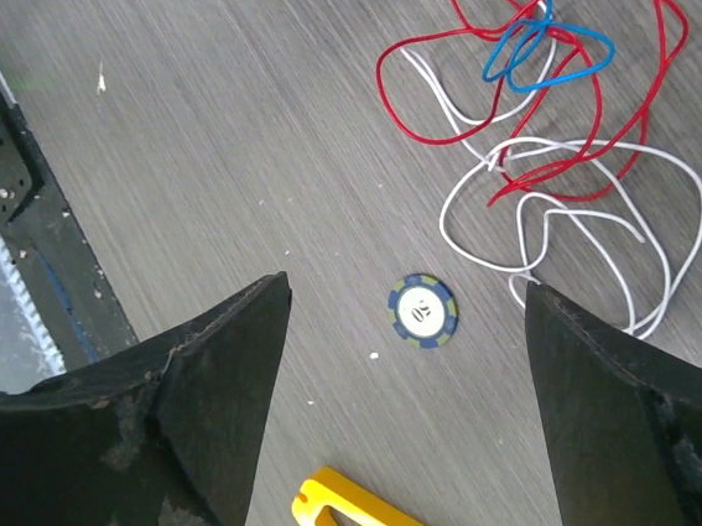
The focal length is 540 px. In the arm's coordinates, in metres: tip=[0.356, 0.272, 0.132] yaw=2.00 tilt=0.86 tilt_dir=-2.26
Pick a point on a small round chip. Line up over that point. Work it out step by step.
Small round chip: at (421, 303)
Where the gripper would land: (519, 237)
Gap right in the image ≈ -0.051 m
Gap up in the image ≈ -0.038 m
Image right, in the arm's axes = (cos(yaw), sin(yaw)) = (cos(2.00), sin(2.00)) = (-0.416, 0.909)
Image up, in the arm's axes = (-sin(yaw), cos(yaw)) = (-0.909, -0.416)
Move = gap right · image right + gap up · image up = -0.051 · (-0.416, 0.909) + (-0.038) · (-0.909, -0.416) = (0.056, -0.031) m
Goal = tip + move = (0.356, 0.272) + (0.056, -0.031) = (0.412, 0.241) m
Length of the move = √(0.056² + (-0.031)²) = 0.064 m
Lined up already (within 0.02 m)? 0.064 ≥ 0.02, so no
